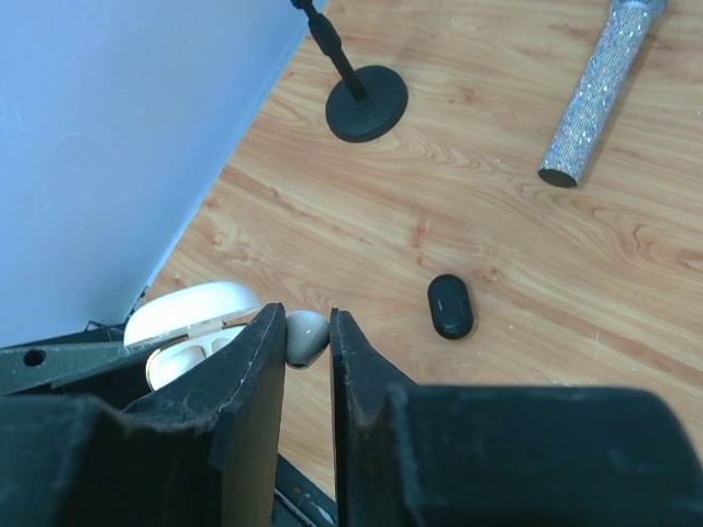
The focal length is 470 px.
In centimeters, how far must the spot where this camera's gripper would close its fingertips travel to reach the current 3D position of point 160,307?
5.9

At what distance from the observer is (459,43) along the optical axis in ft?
1.946

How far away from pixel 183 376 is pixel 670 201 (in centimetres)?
48.9

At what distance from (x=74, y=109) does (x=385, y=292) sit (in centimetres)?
42.8

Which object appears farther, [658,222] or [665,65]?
[665,65]

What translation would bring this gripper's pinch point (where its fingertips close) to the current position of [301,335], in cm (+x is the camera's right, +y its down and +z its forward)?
(-0.2, 0.5, -0.2)

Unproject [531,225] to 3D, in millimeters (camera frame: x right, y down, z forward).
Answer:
(181, -38, 486)

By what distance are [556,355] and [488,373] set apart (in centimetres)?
6.3

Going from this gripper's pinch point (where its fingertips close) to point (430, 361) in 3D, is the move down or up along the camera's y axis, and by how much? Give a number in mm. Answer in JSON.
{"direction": "down", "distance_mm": 82}

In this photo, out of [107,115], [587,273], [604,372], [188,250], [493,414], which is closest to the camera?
[493,414]

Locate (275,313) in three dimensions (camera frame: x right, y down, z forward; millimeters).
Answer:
(-22, 14, 133)

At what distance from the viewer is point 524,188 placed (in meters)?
0.501

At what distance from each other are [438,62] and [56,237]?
54.0 cm

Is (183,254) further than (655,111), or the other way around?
(183,254)

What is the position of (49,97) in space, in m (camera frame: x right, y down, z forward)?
(-0.346, -0.191, 0.516)

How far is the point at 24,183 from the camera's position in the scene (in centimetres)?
53.2

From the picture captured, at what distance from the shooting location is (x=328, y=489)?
1.559 feet

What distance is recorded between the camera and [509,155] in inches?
20.46

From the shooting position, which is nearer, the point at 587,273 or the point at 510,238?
the point at 587,273

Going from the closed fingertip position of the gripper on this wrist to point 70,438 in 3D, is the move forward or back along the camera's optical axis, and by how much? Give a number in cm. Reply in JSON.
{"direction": "back", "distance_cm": 11.8}

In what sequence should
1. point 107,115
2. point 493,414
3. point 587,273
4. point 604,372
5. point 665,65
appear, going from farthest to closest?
point 107,115
point 665,65
point 587,273
point 604,372
point 493,414

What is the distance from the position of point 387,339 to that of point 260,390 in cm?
42.4

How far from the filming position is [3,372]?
7.43 inches

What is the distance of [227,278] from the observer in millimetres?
612

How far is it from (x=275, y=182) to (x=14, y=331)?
1.300 feet

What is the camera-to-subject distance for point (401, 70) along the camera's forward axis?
0.614m

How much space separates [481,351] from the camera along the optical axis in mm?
464
